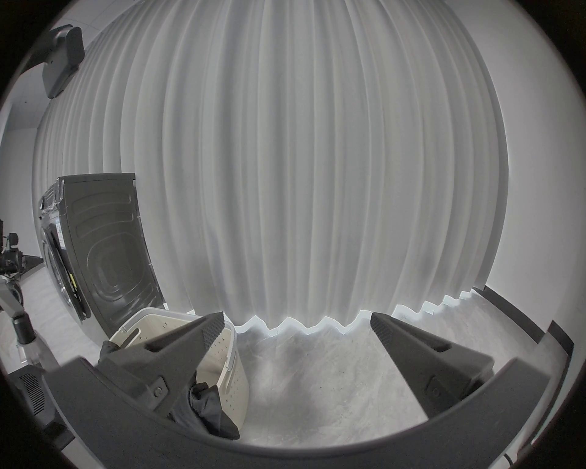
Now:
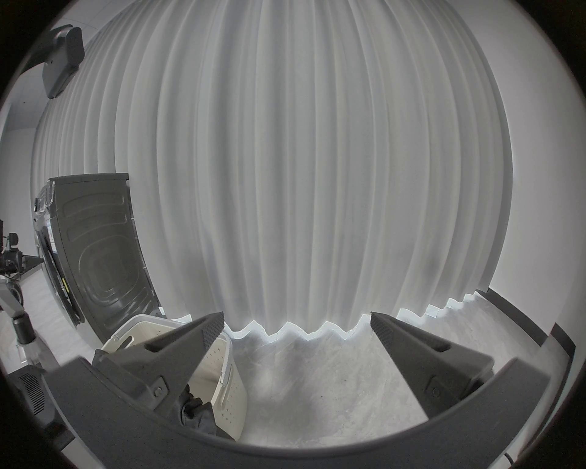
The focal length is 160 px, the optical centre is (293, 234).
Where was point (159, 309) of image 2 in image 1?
[163, 305]
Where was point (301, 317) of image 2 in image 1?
[301, 313]
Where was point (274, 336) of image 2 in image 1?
[275, 330]
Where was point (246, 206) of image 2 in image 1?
[249, 205]
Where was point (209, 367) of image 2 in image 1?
[213, 358]
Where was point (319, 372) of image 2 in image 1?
[318, 364]
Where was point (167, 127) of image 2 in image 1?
[173, 130]
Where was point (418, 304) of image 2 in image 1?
[415, 300]
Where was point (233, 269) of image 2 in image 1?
[236, 264]
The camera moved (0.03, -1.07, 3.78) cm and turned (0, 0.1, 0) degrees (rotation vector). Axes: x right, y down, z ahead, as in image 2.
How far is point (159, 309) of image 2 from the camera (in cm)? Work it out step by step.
Match in image 1: (163, 305)
Lens distortion: too large to triangulate
Depth ≈ 67.4 cm
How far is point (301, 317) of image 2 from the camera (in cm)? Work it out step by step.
Match in image 1: (301, 313)
Lens distortion: too large to triangulate
Depth ≈ 71.9 cm
